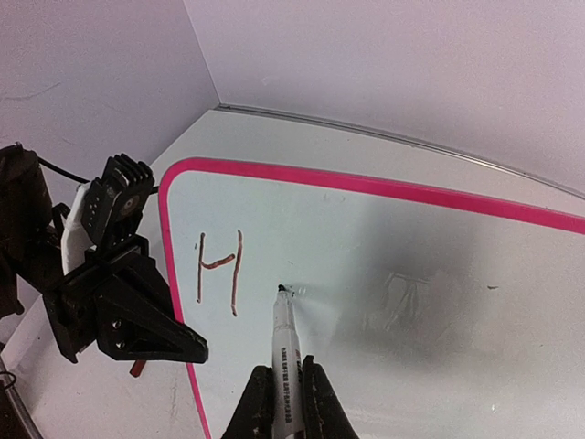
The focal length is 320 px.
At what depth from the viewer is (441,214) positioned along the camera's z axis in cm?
10.7

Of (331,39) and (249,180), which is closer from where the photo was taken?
(249,180)

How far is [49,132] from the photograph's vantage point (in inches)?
16.77

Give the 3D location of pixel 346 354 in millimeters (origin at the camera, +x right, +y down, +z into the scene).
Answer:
(31, 67, 146)

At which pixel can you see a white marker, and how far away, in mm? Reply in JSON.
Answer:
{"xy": [285, 347], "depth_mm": 99}

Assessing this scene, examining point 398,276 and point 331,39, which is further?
point 331,39

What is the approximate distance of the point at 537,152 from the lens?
1.288 feet

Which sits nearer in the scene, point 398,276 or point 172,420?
point 398,276

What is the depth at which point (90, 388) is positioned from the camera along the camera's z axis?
33.3 centimetres

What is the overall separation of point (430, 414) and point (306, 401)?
122 mm

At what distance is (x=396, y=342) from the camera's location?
133 mm

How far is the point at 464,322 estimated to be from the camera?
0.386 ft

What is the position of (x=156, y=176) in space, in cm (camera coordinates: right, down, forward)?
(-25.7, -8.9, 59.0)

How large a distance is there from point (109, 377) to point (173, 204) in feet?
1.110

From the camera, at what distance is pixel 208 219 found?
0.149 meters

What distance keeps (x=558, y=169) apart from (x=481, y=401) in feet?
1.535

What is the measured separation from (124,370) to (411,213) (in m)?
0.402

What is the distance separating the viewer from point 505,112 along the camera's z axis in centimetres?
38.8
